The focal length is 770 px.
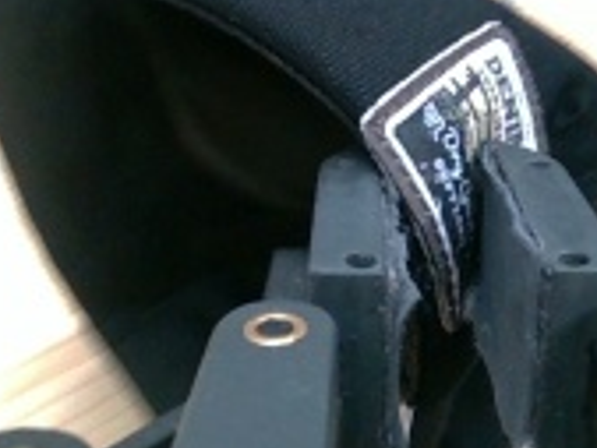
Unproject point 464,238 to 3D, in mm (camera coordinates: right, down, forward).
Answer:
(22, 2, 99)

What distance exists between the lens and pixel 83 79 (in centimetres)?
19.4

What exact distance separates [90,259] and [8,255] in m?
0.10

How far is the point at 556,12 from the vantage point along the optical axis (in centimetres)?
49.8

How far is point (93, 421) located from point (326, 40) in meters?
0.20

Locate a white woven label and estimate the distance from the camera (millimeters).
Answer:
(457, 142), 101 millimeters

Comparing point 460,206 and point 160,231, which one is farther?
point 160,231

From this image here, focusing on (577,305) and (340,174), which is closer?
(577,305)

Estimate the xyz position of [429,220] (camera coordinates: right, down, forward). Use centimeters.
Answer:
(1.7, -0.1, 9.6)

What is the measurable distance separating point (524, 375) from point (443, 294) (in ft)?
0.07

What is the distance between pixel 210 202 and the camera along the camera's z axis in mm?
231

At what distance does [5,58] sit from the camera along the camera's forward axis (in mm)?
180

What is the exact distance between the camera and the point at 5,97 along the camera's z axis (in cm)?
18.7

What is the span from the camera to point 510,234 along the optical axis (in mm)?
85

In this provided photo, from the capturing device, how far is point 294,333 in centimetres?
7.0

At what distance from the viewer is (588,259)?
0.245ft

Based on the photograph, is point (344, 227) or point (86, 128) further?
point (86, 128)

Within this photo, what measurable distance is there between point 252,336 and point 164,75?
0.15m
